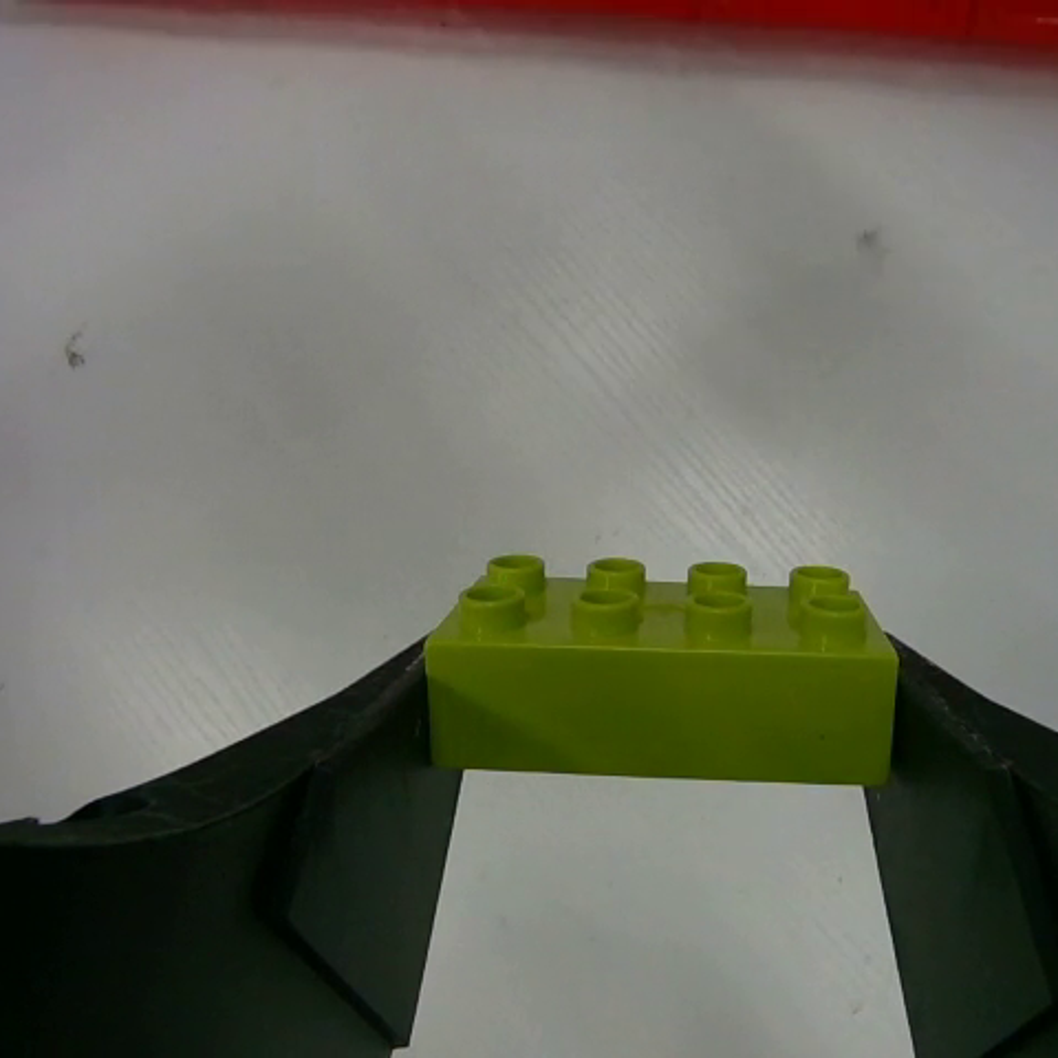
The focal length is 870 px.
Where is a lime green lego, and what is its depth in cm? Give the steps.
Location: (613, 671)
Edge pixels: (426, 658), (895, 678)
Apparent size = √((895 - 426)² + (678 - 658)²) = 469 px
True size ≈ 6.4 cm
Distance = focal length × true size / apparent size = 870 × 6.4 / 469 = 11.9 cm
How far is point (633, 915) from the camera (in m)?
0.309
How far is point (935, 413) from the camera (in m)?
0.359
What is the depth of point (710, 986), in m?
0.302
